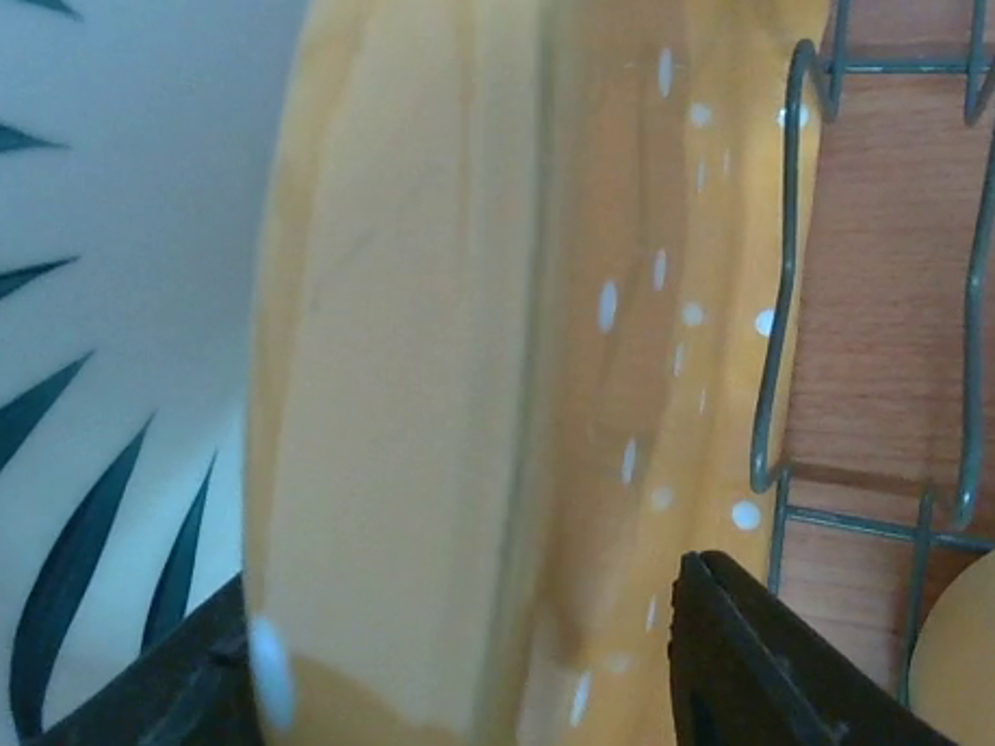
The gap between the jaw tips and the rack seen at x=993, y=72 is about 18 centimetres.
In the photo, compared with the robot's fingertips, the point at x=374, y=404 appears higher.
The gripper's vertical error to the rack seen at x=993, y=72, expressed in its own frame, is 4 centimetres up.
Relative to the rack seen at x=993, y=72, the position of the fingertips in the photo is lower.
